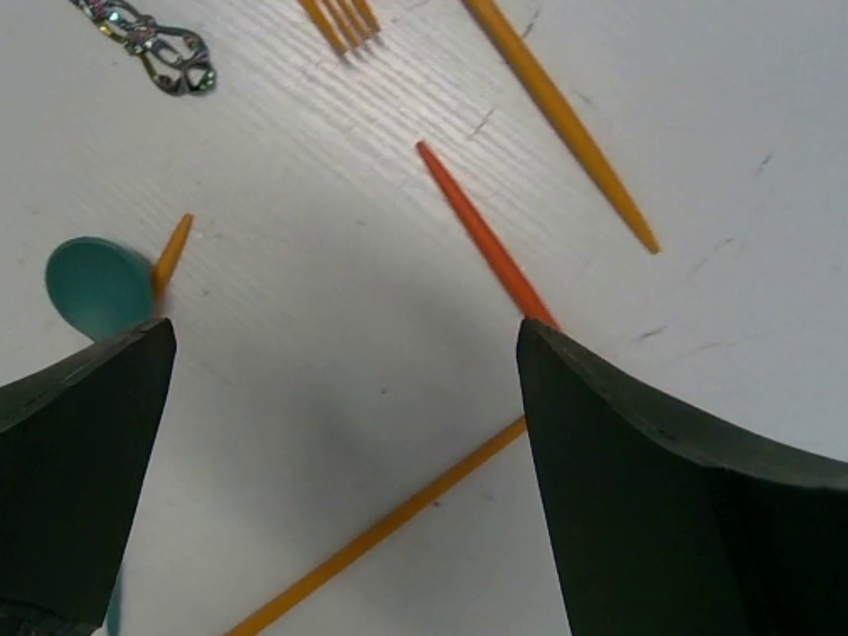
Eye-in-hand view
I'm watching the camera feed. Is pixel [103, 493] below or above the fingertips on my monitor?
below

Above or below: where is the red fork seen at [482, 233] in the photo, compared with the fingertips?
above

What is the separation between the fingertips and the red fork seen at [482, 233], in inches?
4.8 in

